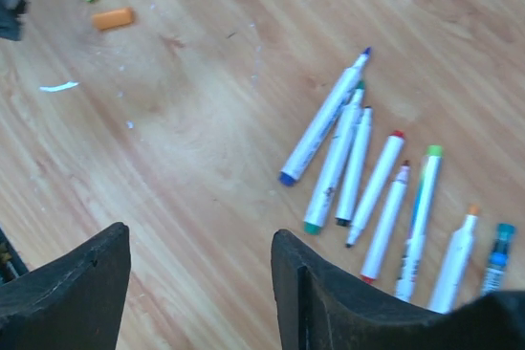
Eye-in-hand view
**Is the arm lined up on the pen at x=328, y=113, give or take 5 cm? Write 1 for yes and 0 for no.**
0

**After a 30 cm push forward along its pointing axis, is the end effector still shy of the pen at x=328, y=113? Write 1 for yes and 0 for no.**
0

